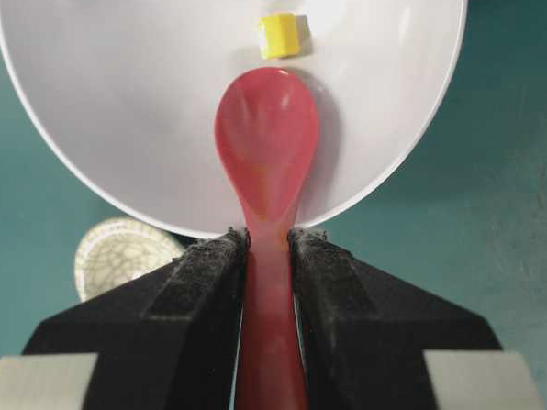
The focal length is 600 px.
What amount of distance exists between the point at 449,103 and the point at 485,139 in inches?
0.84

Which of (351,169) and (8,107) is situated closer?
(351,169)

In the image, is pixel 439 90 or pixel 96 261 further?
pixel 96 261

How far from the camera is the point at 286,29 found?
0.708 ft

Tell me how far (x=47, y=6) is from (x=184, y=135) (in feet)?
0.215

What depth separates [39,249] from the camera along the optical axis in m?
0.326

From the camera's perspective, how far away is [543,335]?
0.872 feet

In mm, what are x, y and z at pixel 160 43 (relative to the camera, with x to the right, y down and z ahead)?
(-44, -63, 235)

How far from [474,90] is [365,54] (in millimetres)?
52

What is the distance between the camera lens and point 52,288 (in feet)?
1.095

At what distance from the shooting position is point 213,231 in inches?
8.11

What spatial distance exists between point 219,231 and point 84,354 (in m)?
0.129

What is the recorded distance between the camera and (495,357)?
77 millimetres

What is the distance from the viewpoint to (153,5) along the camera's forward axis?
0.231 metres

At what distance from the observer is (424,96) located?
181 mm

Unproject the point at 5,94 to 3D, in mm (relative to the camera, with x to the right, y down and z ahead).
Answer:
(-131, -54, 292)

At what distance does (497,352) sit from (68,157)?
0.172 metres

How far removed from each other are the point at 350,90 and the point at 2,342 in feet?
0.882

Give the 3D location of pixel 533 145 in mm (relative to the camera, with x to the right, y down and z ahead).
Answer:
(104, -24, 237)

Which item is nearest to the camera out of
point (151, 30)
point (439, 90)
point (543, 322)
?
point (439, 90)

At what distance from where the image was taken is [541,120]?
23.3cm

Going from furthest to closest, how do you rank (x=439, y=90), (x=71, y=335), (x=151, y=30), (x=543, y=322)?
(x=543, y=322) → (x=151, y=30) → (x=439, y=90) → (x=71, y=335)

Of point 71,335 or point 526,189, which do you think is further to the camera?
point 526,189
